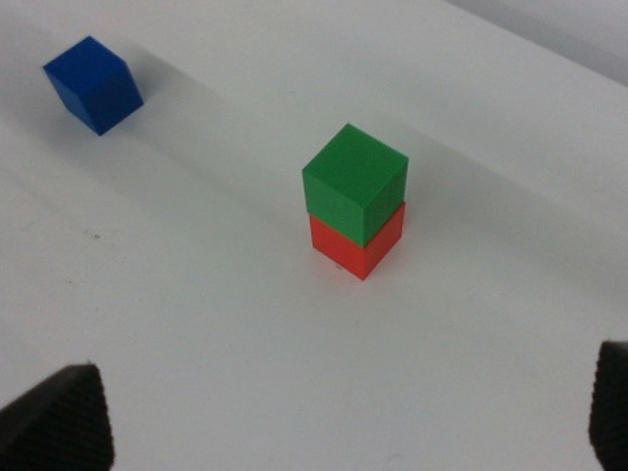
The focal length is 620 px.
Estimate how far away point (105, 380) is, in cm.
43.3
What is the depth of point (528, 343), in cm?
43.7
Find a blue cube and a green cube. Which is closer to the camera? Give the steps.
Blue cube: pixel (88, 73), depth ≈ 50.6 cm
Green cube: pixel (354, 172), depth ≈ 39.8 cm
Compare the depths: 39.8 < 50.6
Closer: green cube
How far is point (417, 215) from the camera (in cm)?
49.2
